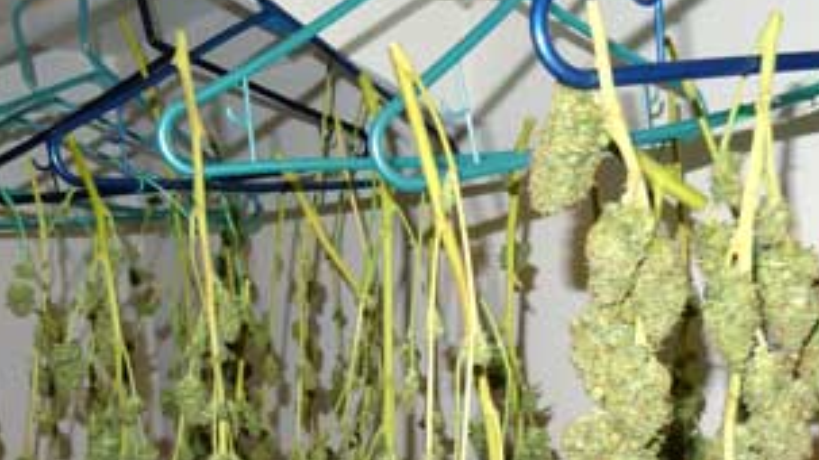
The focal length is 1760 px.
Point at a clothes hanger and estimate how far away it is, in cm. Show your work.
Location: (209, 66)
Edges: (50, 155), (323, 41)
Apparent size = √((323 - 50)² + (155 - 41)²) = 296 px
Physical size ≈ 24.3 cm
Distance from the camera = focal length · physical size / apparent size = 1760 · 24.3 / 296 = 144.5 cm
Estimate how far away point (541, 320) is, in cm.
182.9
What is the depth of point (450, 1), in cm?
174.7
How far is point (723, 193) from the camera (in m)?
0.937
